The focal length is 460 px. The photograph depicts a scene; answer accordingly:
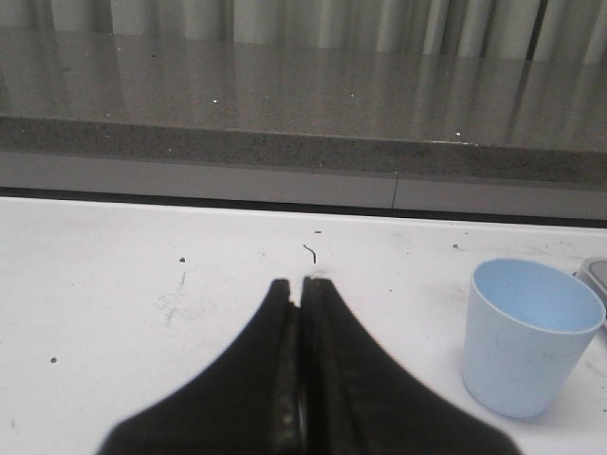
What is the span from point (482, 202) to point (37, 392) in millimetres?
471

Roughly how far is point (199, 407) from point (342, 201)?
1.617 feet

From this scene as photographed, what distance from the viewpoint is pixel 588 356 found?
0.364 metres

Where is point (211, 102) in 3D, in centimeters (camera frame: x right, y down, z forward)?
(-11.9, -13.4, 60.3)

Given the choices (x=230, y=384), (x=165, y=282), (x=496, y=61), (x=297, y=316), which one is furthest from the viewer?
(x=496, y=61)

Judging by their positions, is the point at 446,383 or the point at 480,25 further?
the point at 480,25

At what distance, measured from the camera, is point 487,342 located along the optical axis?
29.0 cm

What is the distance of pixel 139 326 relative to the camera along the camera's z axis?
0.365m

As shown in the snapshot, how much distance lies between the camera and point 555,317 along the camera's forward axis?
0.311 meters

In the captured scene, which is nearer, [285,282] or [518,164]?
[285,282]

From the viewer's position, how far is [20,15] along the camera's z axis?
42.47 inches

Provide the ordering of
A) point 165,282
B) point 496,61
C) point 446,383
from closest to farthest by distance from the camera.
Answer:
point 446,383 < point 165,282 < point 496,61

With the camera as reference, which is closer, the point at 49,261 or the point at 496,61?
the point at 49,261

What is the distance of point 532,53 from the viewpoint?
109.5 cm

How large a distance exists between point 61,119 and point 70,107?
47mm

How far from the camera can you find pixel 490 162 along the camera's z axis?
0.518 metres

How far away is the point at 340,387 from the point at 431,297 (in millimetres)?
367

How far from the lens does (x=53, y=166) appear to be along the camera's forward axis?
1.753ft

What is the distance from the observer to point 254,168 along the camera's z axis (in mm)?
530

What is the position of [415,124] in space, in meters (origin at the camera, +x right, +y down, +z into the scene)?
(0.134, -0.099, 0.562)

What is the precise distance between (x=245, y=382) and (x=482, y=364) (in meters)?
0.271

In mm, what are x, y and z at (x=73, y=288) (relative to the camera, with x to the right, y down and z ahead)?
(-198, 70, 402)

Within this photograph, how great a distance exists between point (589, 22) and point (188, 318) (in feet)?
3.679
